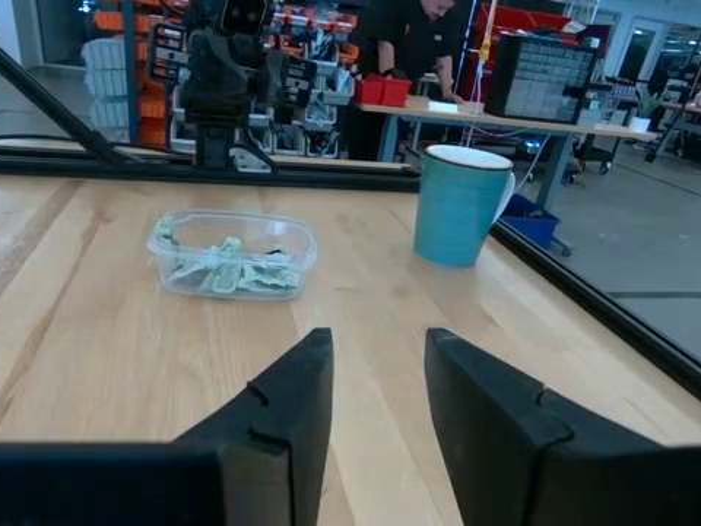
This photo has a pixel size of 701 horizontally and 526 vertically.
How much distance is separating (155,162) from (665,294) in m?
2.846

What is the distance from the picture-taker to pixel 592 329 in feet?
1.527

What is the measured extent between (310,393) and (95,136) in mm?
684

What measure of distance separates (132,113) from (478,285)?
2.668 m

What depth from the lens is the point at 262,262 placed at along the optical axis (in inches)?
16.66

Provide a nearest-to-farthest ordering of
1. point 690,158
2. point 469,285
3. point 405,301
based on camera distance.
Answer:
point 405,301 → point 469,285 → point 690,158

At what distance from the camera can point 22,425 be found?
26.2 centimetres

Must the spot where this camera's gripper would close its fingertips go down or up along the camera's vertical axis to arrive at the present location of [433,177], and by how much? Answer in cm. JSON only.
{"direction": "up", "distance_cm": 11.2}

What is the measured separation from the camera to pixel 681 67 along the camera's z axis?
15.826 ft

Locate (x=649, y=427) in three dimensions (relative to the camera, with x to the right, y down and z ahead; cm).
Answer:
(21.6, 11.9, 34.8)

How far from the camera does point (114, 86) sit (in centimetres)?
270.6

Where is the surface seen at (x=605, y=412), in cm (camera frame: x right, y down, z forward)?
(18.8, 11.1, 35.5)

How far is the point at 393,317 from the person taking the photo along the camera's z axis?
430mm

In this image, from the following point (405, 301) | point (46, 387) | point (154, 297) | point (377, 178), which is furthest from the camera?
point (377, 178)

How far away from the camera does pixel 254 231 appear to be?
0.479 metres

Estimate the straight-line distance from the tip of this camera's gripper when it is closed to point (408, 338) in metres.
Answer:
0.302

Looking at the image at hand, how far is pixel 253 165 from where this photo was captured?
0.719 meters

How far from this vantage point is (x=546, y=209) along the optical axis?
3151mm

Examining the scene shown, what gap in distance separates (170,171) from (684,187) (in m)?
5.644

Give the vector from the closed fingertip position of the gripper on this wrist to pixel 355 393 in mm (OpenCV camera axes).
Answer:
(-3, 73, 223)

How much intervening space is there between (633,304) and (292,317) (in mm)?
2586

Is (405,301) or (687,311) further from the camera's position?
(687,311)

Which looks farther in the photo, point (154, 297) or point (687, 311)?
point (687, 311)

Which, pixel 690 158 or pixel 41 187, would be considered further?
pixel 690 158

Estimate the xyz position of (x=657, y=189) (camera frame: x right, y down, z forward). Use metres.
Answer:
(2.999, -0.721, 4.716)

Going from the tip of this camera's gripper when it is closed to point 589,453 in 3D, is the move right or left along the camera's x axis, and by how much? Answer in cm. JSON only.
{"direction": "right", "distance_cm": 2.2}

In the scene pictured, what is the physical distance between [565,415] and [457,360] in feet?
0.076
